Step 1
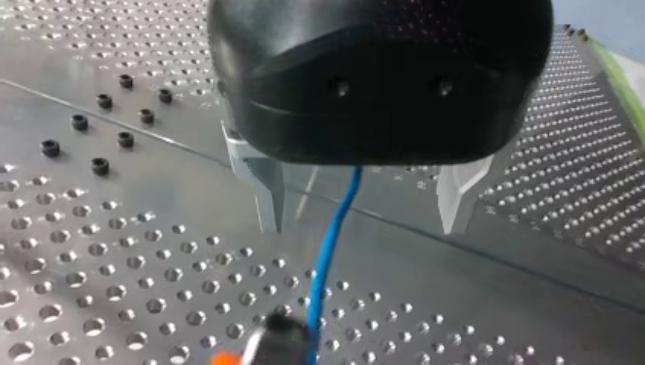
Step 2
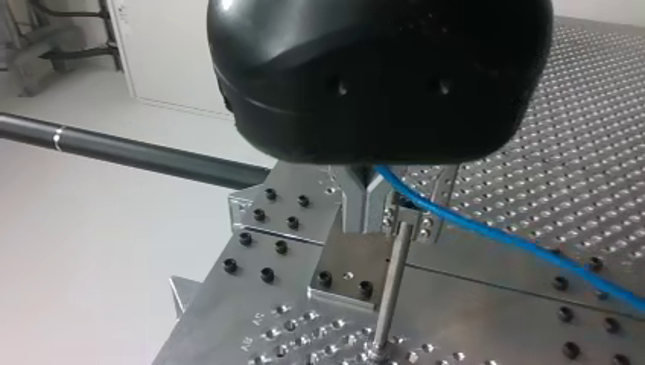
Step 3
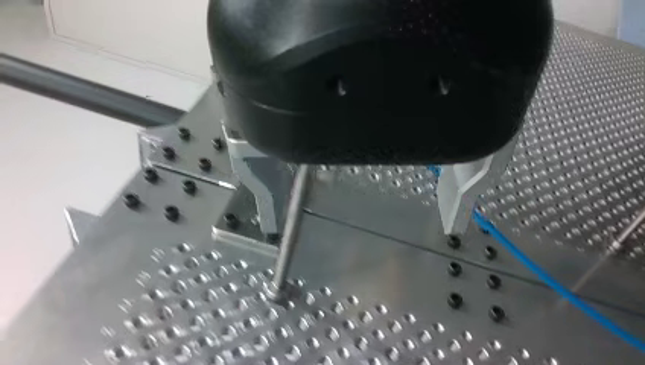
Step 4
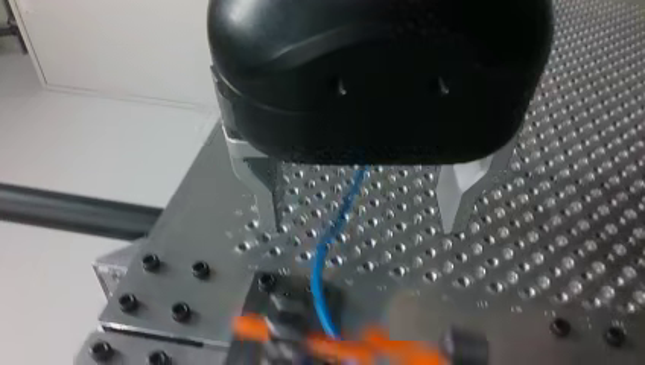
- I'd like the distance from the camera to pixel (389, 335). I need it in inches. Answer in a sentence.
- Pixel (389, 335) has a depth from the camera of 10.1in.
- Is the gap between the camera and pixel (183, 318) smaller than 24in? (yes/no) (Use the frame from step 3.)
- yes
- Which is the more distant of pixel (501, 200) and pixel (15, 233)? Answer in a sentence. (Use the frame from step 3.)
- Of pixel (501, 200) and pixel (15, 233), the more distant from the viewpoint is pixel (15, 233).
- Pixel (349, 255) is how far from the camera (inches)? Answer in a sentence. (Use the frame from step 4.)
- Pixel (349, 255) lies at roughly 11.8in from the camera.
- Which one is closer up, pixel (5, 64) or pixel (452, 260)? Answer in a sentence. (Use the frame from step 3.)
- Of pixel (5, 64) and pixel (452, 260), the camera is closer to pixel (452, 260).
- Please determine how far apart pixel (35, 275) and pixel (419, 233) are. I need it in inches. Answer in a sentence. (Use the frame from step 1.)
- A string stretched from pixel (35, 275) to pixel (419, 233) would measure 9.0in.
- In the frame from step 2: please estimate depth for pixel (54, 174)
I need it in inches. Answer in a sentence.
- The estimated depth of pixel (54, 174) from the camera is 61.1in.
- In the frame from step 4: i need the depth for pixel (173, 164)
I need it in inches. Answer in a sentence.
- Pixel (173, 164) is at a depth of 55.5in.
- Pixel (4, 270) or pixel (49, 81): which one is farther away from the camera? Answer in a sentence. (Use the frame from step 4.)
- Of pixel (4, 270) and pixel (49, 81), the one farther from the camera is pixel (49, 81).
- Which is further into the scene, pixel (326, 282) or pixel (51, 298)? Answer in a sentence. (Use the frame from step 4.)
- Comparing how far pixel (326, 282) and pixel (51, 298) are from the camera, the farther is pixel (51, 298).
